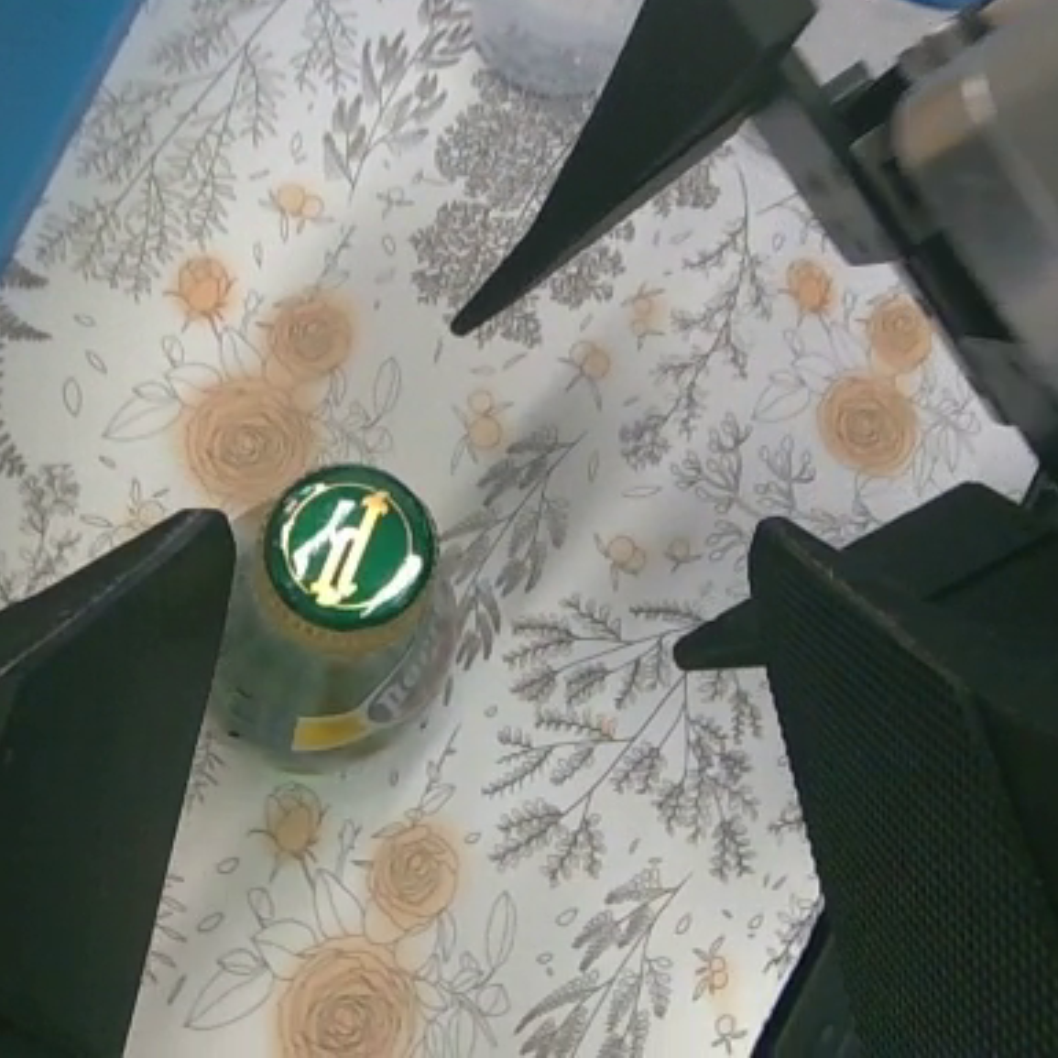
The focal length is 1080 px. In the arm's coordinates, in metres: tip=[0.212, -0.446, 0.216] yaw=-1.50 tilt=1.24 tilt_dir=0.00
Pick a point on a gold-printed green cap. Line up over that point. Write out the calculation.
Gold-printed green cap: pixel (344, 537)
Where the gripper would land: (350, 682)
Error right in the picture ≈ -0.018 m
Error up in the picture ≈ 0.001 m
Picture right, in the arm's axes = (cos(yaw), sin(yaw)) = (cos(-1.50), sin(-1.50)) = (0.071, -0.997)
Picture up, in the arm's axes = (-sin(yaw), cos(yaw)) = (0.997, 0.071)
Move = error right × picture right + error up × picture up = -0.018 × (0.071, -0.997) + 0.001 × (0.997, 0.071) = (0.000, 0.018) m
Target = tip + move = (0.212, -0.446) + (0.000, 0.018) = (0.212, -0.428) m
Length of the move = √(0.000² + 0.018²) = 0.018 m
Lined up to begin with (within 0.02 m)? 0.018 < 0.02, so yes
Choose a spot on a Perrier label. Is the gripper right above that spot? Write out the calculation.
Perrier label: pixel (339, 644)
Where the gripper would land: (350, 682)
Error right in the picture ≈ -0.018 m
Error up in the picture ≈ -0.013 m (as if seen from straight overhead; perspective puts the point's pixel above the landing spot)
Picture right, in the arm's axes = (cos(yaw), sin(yaw)) = (cos(-1.50), sin(-1.50)) = (0.071, -0.997)
Picture up, in the arm's axes = (-sin(yaw), cos(yaw)) = (0.997, 0.071)
Move = error right × picture right + error up × picture up = -0.018 × (0.071, -0.997) + (-0.013) × (0.997, 0.071) = (-0.014, 0.017) m
Target = tip + move = (0.212, -0.446) + (-0.014, 0.017) = (0.198, -0.429) m
Length of the move = √((-0.014)² + 0.017²) = 0.022 m
Lined up (within 0.02 m)? 0.022 ≥ 0.02, so no
